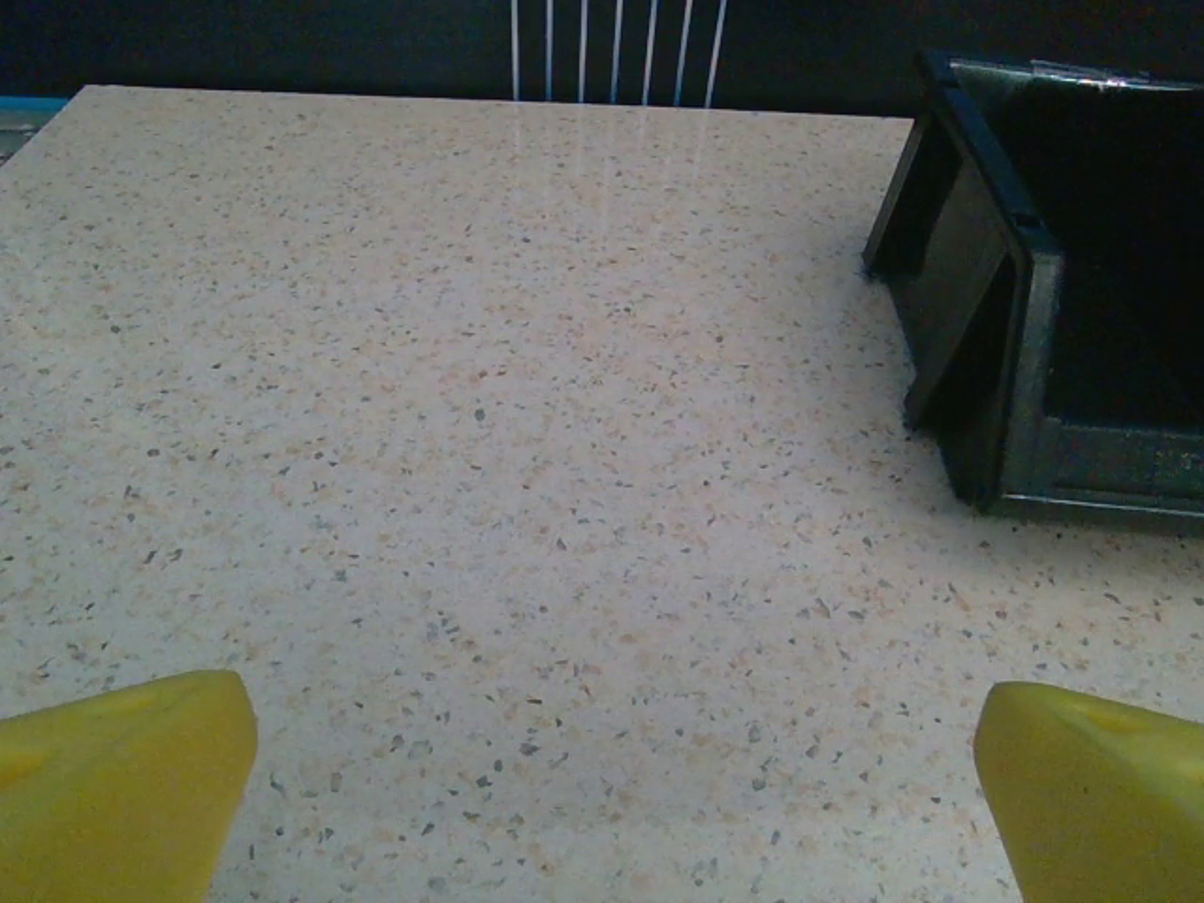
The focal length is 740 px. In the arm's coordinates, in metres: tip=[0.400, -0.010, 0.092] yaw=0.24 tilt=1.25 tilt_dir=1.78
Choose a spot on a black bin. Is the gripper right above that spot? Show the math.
Black bin: pixel (1026, 283)
Going straight down, the gripper lands at: (580, 885)
Gap right in the picture ≈ 0.104 m
Gap up in the picture ≈ 0.120 m
Picture right, in the arm's axes = (cos(yaw), sin(yaw)) = (cos(0.24), sin(0.24)) = (0.971, 0.238)
Picture up, in the arm's axes = (-sin(yaw), cos(yaw)) = (-0.238, 0.971)
Move = gap right · picture right + gap up · picture up = 0.104 · (0.971, 0.238) + 0.120 · (-0.238, 0.971) = (0.072, 0.141) m
Goal = tip + move = (0.400, -0.010) + (0.072, 0.141) = (0.472, 0.131) m
Length of the move = √(0.072² + 0.141²) = 0.158 m
Lined up (within 0.02 m)? 0.158 ≥ 0.02, so no
